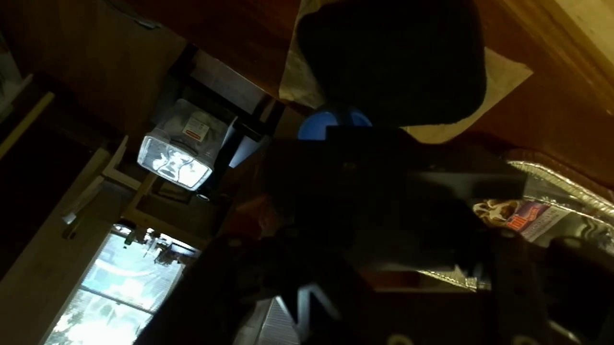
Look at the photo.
Question: Which is closer to the camera if you compare the point at x=505, y=16 and the point at x=159, y=72?
Answer: The point at x=505, y=16

Question: please estimate depth for the point at x=480, y=274
[cm] Don't use digits.
Answer: Eleven centimetres

Question: Okay, the point at x=516, y=75 versus the point at x=162, y=279: which one's closer to the camera?
Answer: The point at x=516, y=75

Question: what is distance of the point at x=124, y=309 to the camera
[cm] Don't use digits.
Answer: Three hundred fifty-one centimetres

Question: Please verify whether the lens is less than 520 centimetres from the point at x=62, y=46. (yes/no)
Answer: Yes

